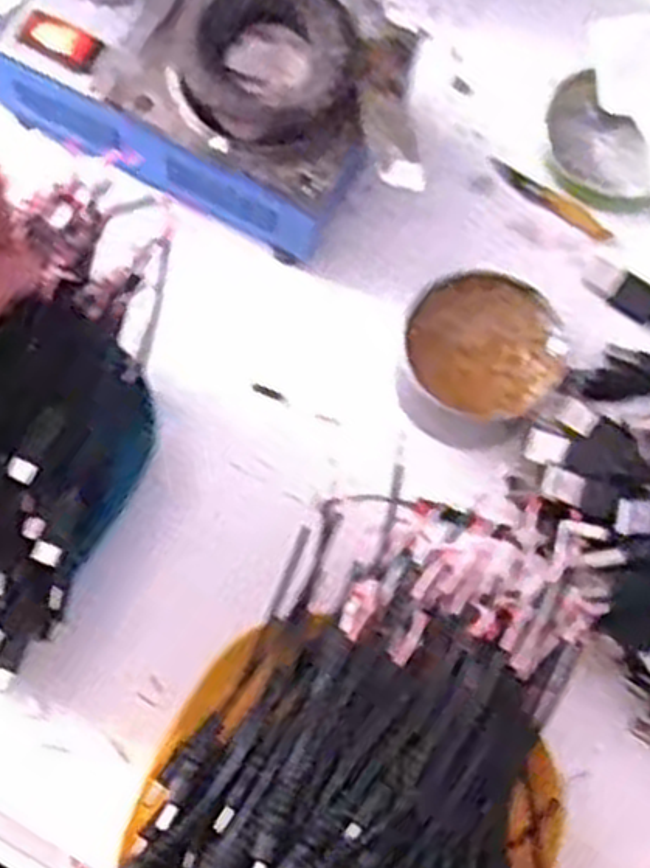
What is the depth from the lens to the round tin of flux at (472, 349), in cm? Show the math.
Opposite edges: (482, 270), (482, 447)
Physical size across the view ≈ 6.9 cm
Apparent size = 447 − 270 = 177 px
Focal length ≈ 1170 px
Distance = focal length × physical size / apparent size = 1170 × 6.9 / 177 = 45.6 cm
